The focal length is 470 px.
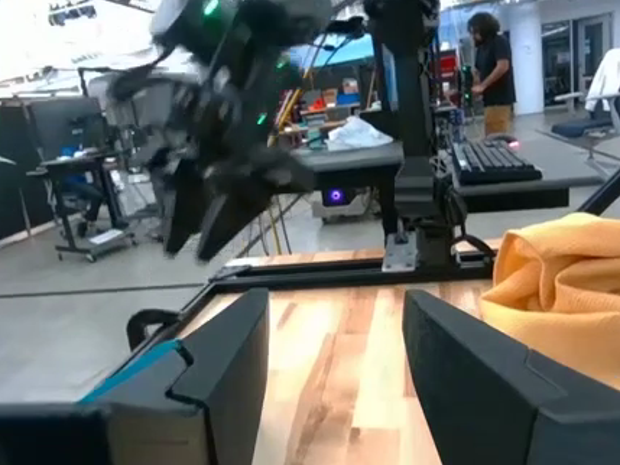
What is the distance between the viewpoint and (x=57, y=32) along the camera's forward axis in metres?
4.49

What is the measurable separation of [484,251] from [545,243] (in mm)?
199

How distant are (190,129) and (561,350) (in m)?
0.39

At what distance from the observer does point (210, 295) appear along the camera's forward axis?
76.7 cm

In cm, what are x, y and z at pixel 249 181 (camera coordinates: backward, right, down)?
(-38.0, -5.0, -4.2)

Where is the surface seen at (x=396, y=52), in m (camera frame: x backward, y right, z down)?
(-0.636, 0.117, -0.245)

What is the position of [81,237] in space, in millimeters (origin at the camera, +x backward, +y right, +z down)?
(-4550, -2266, 50)

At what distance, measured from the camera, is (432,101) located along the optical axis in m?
0.66

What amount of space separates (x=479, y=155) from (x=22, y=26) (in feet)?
16.04

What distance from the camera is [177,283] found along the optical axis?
343.1 cm

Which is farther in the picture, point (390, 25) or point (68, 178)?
point (68, 178)

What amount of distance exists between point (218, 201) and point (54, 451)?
1.151 feet

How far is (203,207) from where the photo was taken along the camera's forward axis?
0.43m

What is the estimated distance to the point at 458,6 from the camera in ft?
14.93

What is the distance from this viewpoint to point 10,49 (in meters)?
4.37

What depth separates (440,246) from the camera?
705mm

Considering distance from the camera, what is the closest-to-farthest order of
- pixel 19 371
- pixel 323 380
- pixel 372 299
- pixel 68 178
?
pixel 323 380, pixel 372 299, pixel 19 371, pixel 68 178

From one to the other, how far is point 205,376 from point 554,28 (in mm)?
5490

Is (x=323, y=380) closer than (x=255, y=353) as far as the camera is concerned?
No

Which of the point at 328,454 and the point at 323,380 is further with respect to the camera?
the point at 323,380

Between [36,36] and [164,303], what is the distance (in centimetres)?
323.8

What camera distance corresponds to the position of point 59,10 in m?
4.45

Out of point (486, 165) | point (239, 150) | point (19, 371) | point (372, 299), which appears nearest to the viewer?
point (239, 150)
